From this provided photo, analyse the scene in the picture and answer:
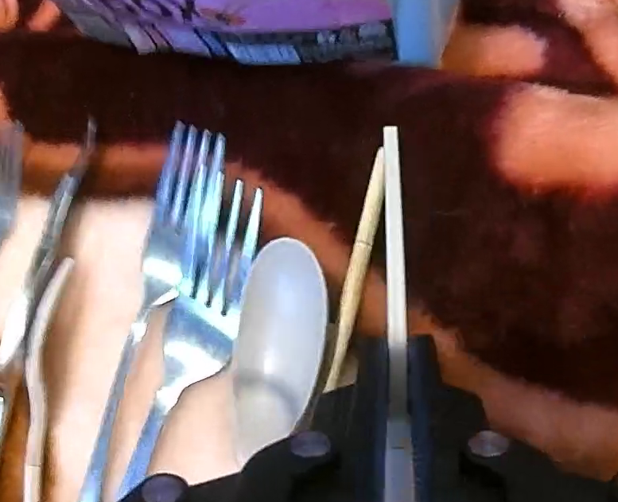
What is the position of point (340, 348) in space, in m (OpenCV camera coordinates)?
(0.008, 0.026, 0.128)

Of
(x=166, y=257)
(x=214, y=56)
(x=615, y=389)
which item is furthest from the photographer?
(x=214, y=56)

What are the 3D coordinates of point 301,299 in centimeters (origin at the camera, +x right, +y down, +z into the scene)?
(-0.2, 1.2, 12.3)

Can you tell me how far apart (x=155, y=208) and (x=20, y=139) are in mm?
105

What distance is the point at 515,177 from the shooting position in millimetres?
129

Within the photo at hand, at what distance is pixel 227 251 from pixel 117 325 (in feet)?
0.16

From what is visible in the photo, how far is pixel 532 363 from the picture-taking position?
115 millimetres

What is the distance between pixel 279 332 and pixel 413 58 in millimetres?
102

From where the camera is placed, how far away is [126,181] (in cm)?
17.0

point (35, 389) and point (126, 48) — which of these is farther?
point (126, 48)

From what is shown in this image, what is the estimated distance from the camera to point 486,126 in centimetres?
13.5

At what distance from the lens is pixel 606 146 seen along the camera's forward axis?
122mm

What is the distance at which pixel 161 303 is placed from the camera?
152 mm

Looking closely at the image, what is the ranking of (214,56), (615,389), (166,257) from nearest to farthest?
(615,389) → (166,257) → (214,56)

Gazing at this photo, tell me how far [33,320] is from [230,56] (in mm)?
124

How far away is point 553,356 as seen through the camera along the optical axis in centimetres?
11.4

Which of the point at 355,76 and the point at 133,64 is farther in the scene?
the point at 133,64

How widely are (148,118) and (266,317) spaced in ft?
0.32

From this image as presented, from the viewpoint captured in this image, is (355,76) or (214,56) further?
(214,56)

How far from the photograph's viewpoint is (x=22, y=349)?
0.16 m

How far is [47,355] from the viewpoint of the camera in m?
0.17

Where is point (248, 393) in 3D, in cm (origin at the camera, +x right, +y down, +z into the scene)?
(-1.7, 3.9, 13.0)

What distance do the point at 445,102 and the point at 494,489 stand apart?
11.3 centimetres
